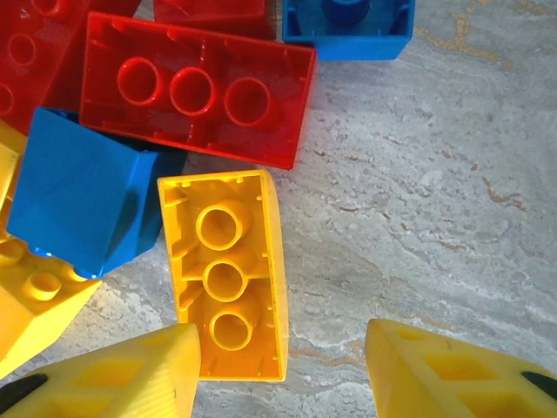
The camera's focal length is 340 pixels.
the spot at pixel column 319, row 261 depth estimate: 118 millimeters.
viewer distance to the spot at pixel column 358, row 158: 110 millimeters.
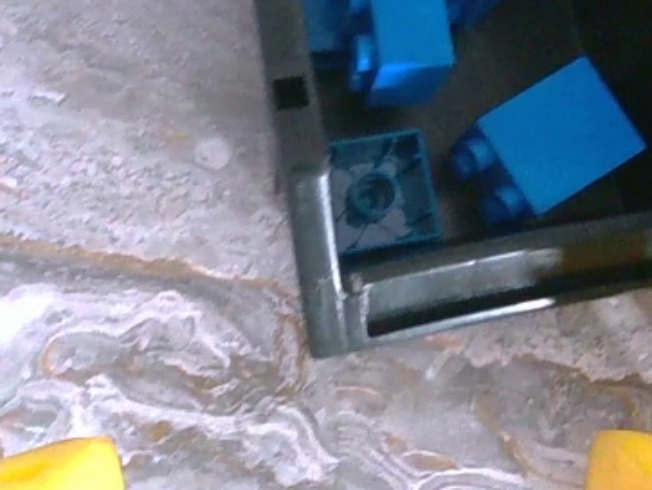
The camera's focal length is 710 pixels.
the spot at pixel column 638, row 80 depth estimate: 203 millimeters.
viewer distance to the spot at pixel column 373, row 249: 194 millimeters.
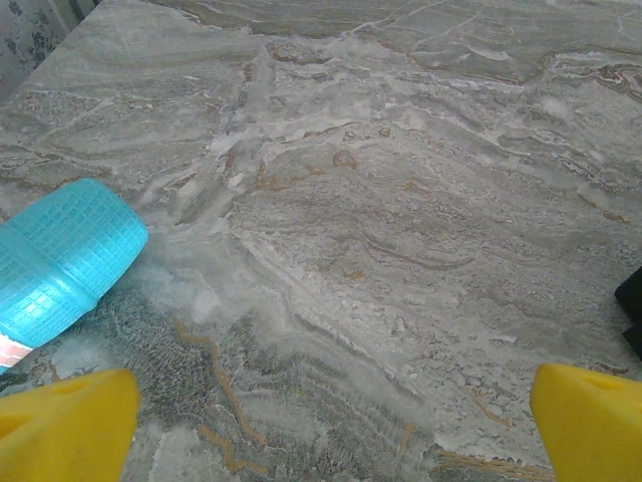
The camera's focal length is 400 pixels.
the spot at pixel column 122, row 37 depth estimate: 318 millimeters.
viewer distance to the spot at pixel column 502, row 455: 132 millimeters.
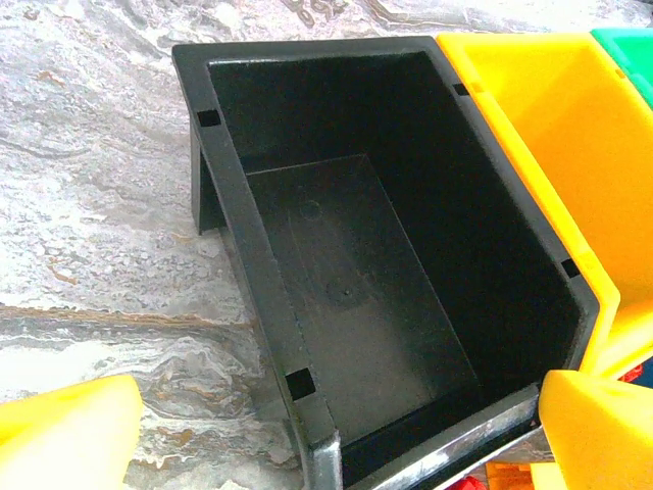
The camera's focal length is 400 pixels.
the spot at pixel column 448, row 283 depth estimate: 209 millimeters.
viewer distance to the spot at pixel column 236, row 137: 188 millimeters.
